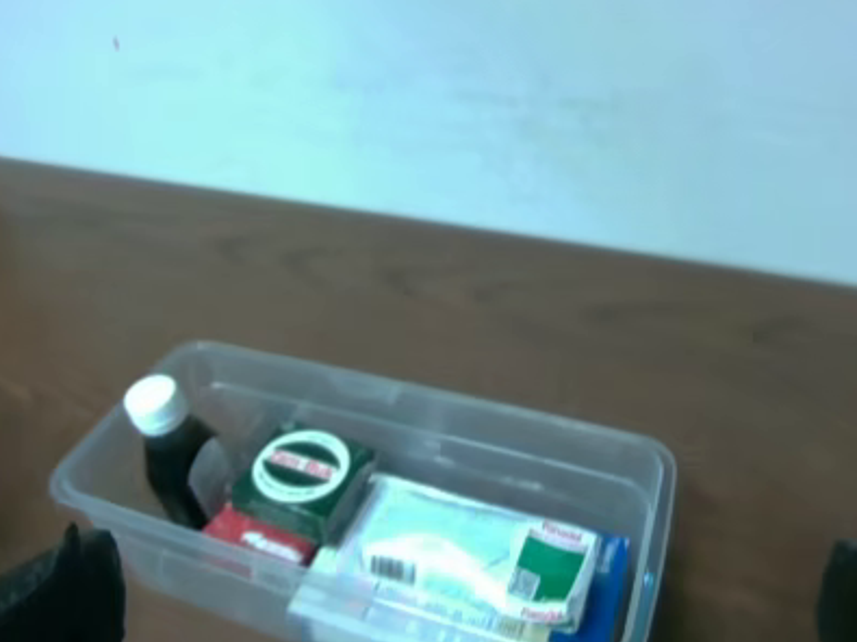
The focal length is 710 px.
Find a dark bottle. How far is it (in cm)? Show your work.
Location: (174, 432)
Opposite edges: (147, 461), (206, 442)
Apparent size = √((206 - 147)² + (461 - 442)²) = 62 px
Real size ≈ 3.4 cm
Distance from the camera = focal length × real size / apparent size = 710 × 3.4 / 62 = 38.9 cm
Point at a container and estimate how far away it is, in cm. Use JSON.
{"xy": [545, 465], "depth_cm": 40.1}
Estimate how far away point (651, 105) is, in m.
0.57
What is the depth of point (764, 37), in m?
0.51
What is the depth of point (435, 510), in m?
0.39
